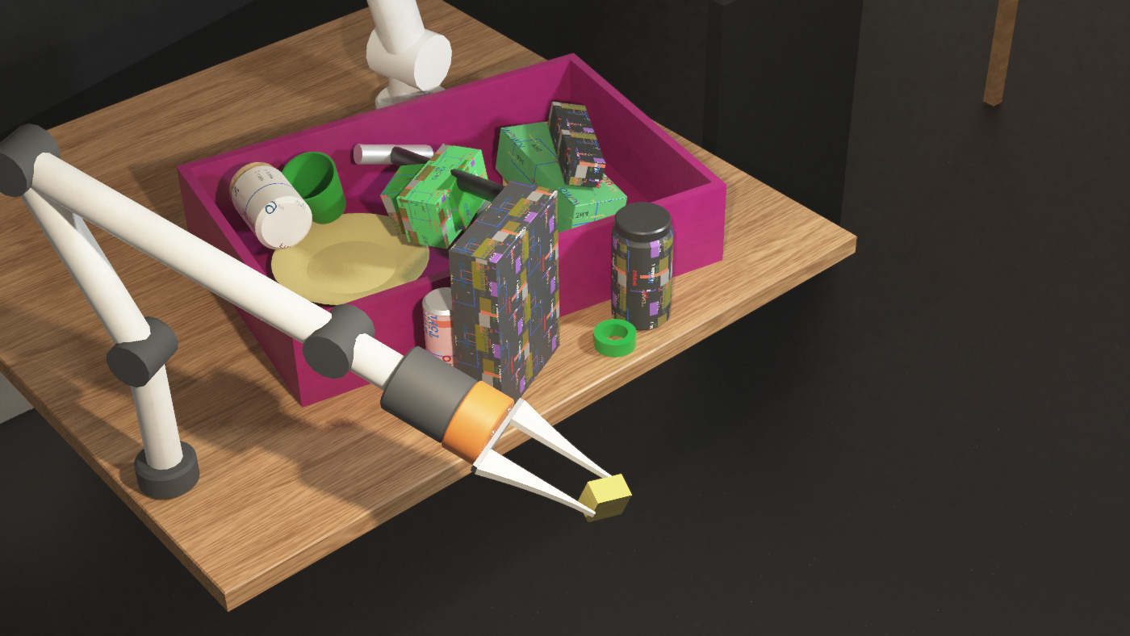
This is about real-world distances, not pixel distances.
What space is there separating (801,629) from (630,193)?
96.9 cm

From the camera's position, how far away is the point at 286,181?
7.238 ft

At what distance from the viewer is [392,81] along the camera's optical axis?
2.519 m

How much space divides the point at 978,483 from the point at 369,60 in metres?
1.481

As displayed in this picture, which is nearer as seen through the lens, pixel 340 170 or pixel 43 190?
pixel 43 190

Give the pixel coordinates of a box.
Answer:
[508,289]

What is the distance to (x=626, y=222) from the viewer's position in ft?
6.852

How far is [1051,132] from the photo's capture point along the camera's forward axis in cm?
425.4

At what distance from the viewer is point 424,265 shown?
2.243 metres

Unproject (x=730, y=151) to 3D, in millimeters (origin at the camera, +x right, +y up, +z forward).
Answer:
(333, 337, 3470)

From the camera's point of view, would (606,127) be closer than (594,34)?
Yes

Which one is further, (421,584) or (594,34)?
(594,34)

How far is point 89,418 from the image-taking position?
204.3cm

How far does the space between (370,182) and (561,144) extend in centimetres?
29.7

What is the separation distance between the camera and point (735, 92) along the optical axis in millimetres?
3392

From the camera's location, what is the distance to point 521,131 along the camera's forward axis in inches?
93.20

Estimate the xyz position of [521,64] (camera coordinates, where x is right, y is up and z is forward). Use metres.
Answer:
(-0.069, 0.400, 2.705)

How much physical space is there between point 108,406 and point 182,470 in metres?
0.196
